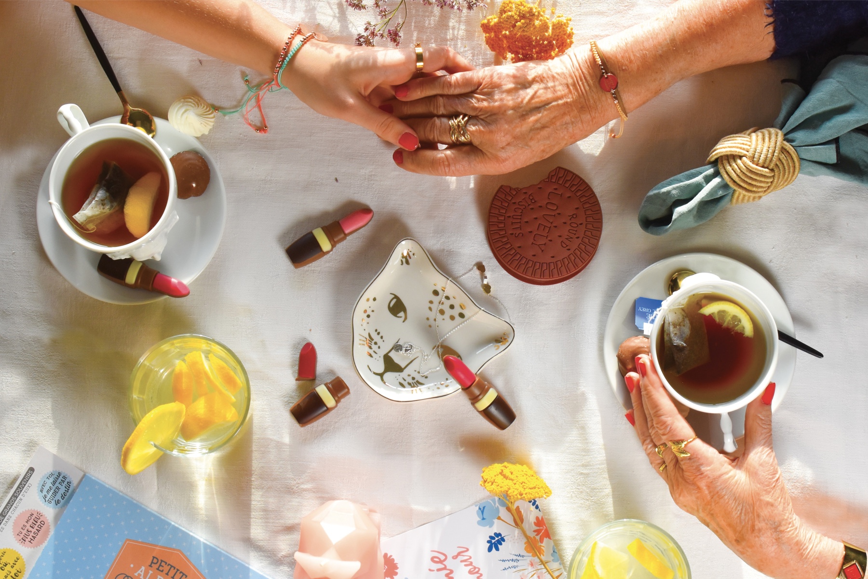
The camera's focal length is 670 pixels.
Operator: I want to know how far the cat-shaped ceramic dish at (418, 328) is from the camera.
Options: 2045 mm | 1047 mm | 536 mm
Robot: 536 mm
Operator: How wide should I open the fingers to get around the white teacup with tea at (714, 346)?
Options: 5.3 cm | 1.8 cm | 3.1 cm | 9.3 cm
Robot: 9.3 cm
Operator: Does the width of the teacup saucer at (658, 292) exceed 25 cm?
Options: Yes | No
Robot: No
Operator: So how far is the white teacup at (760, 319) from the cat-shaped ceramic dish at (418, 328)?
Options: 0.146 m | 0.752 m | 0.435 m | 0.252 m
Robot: 0.252 m
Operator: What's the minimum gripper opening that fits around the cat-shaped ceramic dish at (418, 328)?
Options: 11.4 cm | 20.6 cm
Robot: 11.4 cm
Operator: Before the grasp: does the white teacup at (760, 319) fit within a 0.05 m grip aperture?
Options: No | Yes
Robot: No
